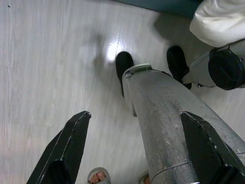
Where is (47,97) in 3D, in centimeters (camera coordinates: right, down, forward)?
(-29.9, 2.6, 61.5)

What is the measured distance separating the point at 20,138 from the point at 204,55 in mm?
730

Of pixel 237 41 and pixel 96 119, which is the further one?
pixel 96 119

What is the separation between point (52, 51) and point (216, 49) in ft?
1.766

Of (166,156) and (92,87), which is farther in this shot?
(92,87)

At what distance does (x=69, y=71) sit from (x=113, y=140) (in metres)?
0.341

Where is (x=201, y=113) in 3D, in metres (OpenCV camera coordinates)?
(0.069, 0.020, 0.135)

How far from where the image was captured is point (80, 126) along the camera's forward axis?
3.61 inches

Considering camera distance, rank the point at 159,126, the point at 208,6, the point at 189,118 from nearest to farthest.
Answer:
the point at 189,118 → the point at 159,126 → the point at 208,6

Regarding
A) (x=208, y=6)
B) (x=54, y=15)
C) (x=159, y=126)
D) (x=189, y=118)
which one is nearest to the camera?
(x=189, y=118)

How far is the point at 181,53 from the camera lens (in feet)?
1.953

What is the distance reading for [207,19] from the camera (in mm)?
298

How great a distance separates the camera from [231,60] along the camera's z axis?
0.283m

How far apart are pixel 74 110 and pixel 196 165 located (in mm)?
602

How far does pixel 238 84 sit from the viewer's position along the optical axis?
0.289 meters

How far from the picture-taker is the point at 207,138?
0.257 ft

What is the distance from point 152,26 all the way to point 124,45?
130 mm

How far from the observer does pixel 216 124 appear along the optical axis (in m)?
0.125

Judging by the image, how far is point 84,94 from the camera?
2.065 feet

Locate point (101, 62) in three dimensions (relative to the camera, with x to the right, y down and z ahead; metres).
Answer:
(-0.086, -0.109, 0.611)

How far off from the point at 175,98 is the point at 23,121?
655 millimetres

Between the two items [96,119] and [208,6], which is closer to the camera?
[208,6]

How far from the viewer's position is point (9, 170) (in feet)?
2.143
